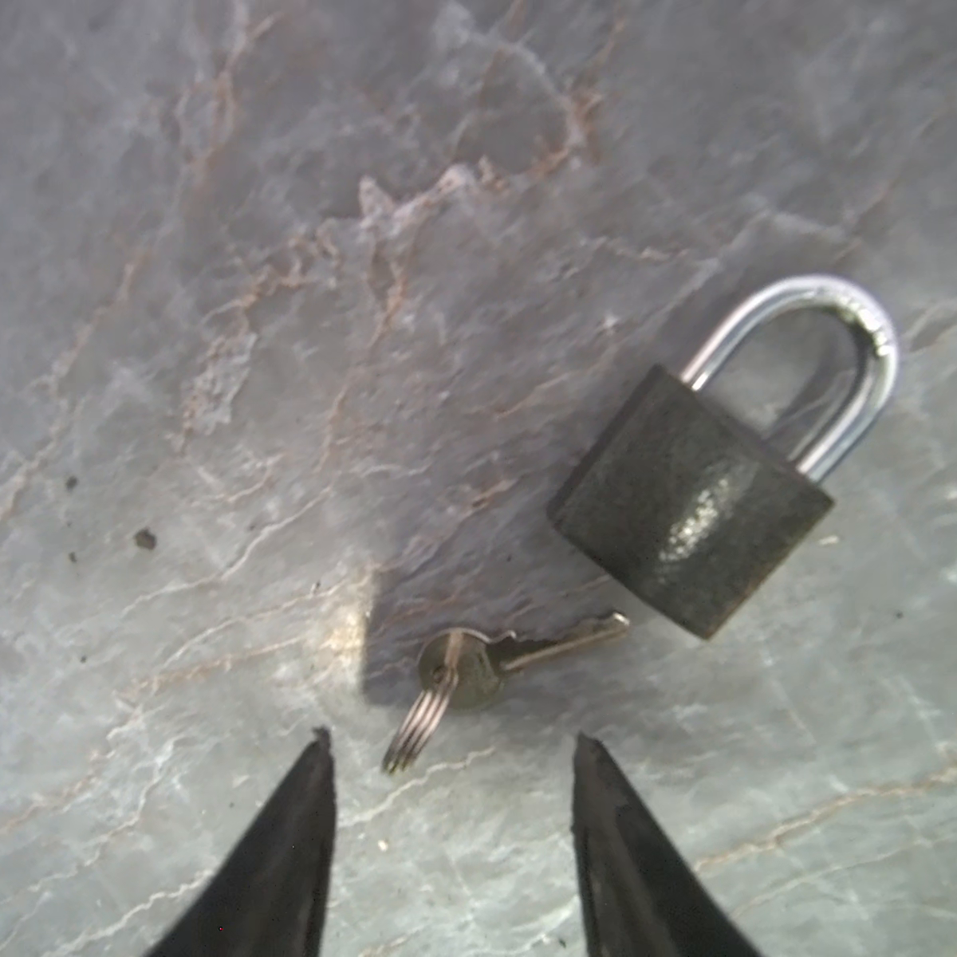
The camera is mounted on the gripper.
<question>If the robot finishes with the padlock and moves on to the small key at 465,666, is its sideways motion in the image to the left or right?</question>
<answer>left</answer>
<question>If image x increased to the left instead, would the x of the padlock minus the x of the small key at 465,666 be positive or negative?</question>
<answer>negative</answer>
